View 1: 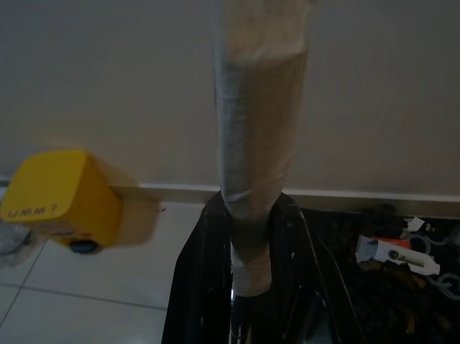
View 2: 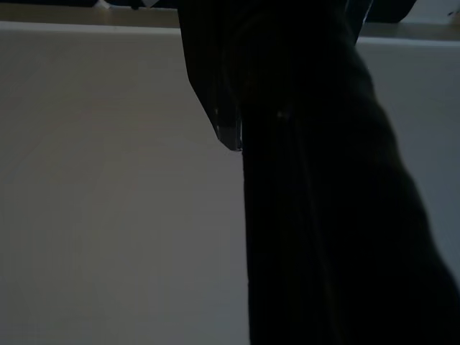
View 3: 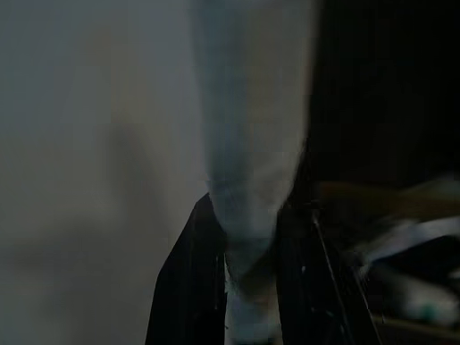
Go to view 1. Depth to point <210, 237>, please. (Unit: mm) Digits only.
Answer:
69
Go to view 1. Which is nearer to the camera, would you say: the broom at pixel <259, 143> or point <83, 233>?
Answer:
broom at pixel <259, 143>
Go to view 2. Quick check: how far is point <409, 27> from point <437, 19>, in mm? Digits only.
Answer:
100
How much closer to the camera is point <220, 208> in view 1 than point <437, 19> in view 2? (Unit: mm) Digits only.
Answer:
754
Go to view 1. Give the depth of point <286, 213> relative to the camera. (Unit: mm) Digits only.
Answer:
76
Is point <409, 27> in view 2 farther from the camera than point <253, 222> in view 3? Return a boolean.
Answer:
True
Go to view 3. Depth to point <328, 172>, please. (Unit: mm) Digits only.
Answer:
815
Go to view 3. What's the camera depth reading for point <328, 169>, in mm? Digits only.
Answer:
806
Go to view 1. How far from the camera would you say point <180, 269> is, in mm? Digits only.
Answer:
67
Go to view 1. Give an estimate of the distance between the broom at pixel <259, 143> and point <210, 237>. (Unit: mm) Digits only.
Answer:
26
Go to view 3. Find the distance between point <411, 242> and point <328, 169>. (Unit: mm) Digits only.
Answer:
247
